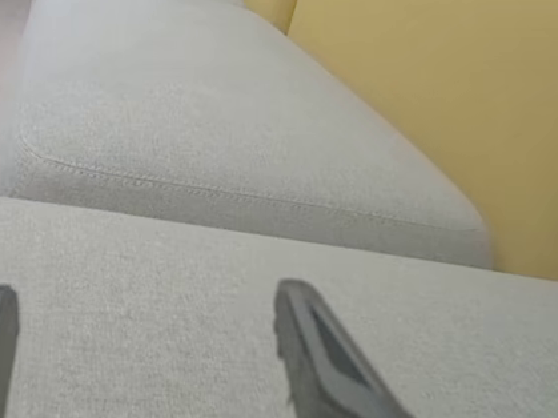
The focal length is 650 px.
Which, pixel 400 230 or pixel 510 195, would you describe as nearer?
pixel 400 230

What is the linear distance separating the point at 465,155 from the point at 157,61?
0.428 meters

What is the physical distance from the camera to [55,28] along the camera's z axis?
992 millimetres

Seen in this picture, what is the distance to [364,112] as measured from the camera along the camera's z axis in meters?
0.980

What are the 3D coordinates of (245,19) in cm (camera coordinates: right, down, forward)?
(-7.5, -40.8, 143.7)

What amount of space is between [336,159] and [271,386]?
45.8 cm

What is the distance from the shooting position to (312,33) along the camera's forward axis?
1.539 metres

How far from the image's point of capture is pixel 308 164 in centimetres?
71.9

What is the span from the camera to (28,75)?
793 mm

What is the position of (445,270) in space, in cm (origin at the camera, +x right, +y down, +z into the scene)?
(12.4, 4.8, 52.9)

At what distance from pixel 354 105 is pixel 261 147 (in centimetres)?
32.2

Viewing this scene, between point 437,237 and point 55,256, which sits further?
point 437,237

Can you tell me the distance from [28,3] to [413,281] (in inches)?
106.90

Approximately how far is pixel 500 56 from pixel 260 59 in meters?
0.351

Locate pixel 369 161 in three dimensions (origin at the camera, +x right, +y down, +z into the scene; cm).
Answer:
(9.9, -5.3, 77.7)

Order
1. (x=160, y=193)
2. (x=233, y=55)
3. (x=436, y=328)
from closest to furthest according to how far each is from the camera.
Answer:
(x=436, y=328)
(x=160, y=193)
(x=233, y=55)

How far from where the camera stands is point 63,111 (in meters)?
0.671

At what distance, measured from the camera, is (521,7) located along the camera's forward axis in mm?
902

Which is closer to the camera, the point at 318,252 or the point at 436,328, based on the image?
the point at 436,328

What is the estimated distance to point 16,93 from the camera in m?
0.740

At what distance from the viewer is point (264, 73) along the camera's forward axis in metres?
0.973

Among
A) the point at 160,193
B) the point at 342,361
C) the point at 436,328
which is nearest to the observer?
the point at 342,361

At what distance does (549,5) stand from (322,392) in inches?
34.20
